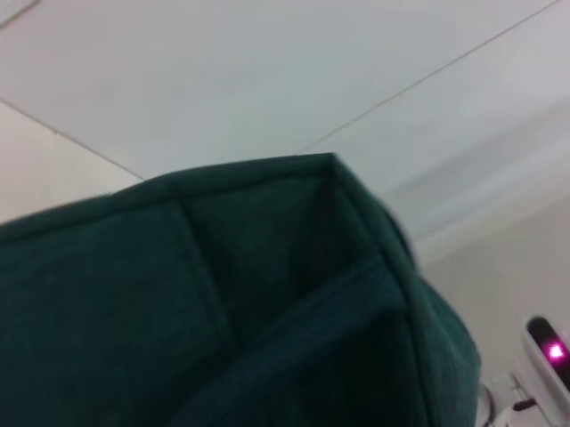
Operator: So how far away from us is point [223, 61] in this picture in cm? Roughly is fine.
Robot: 48
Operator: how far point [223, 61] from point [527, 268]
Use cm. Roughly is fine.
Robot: 132
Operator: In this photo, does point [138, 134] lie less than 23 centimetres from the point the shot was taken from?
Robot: no
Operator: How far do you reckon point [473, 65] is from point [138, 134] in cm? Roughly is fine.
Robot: 41
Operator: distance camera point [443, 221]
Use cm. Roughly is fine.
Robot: 124
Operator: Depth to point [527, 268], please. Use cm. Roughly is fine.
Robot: 154
